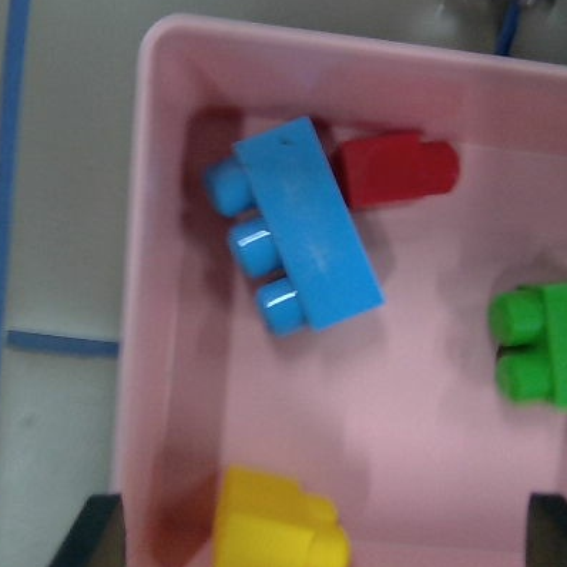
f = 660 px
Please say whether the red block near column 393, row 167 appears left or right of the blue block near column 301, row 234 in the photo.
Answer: right
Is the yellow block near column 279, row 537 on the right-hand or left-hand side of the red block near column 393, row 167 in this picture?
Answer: left
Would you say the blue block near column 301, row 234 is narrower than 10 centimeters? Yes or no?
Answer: yes
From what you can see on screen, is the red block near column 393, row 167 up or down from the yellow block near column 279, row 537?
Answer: up
